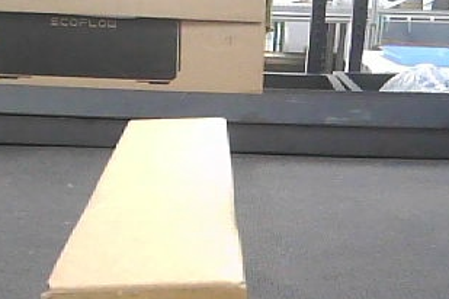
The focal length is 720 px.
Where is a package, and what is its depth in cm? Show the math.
Pixel: (151, 272)
Endpoints: (42, 296), (244, 274)
Size in the image = √((244 − 42)² + (296 − 274)²) = 203 px
True size ≈ 5.1 cm
Depth = focal length × true size ÷ size in the image = 720 × 5.1 ÷ 203 = 18.1 cm
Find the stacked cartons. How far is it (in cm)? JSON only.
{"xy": [76, 2], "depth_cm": 89.0}
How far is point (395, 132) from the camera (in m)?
0.916
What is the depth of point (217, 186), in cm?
26.1
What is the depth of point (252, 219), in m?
0.689
